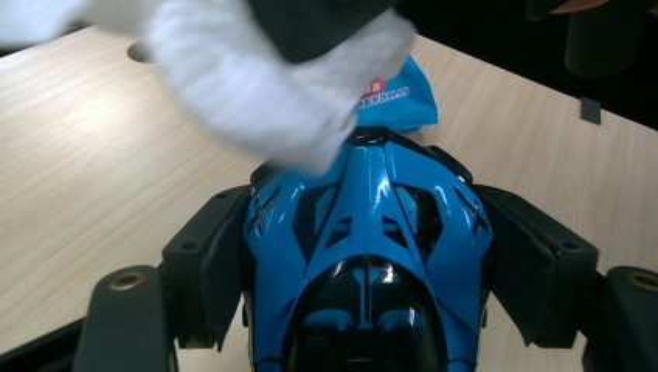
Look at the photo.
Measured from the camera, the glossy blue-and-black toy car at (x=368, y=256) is 75 mm away.
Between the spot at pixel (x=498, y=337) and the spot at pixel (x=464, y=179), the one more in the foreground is the spot at pixel (x=464, y=179).
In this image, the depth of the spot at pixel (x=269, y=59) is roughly 75 mm.
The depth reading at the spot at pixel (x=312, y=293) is 76 mm.
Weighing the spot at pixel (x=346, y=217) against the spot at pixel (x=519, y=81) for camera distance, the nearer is the spot at pixel (x=346, y=217).
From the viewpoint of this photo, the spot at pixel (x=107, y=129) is 280 mm away.
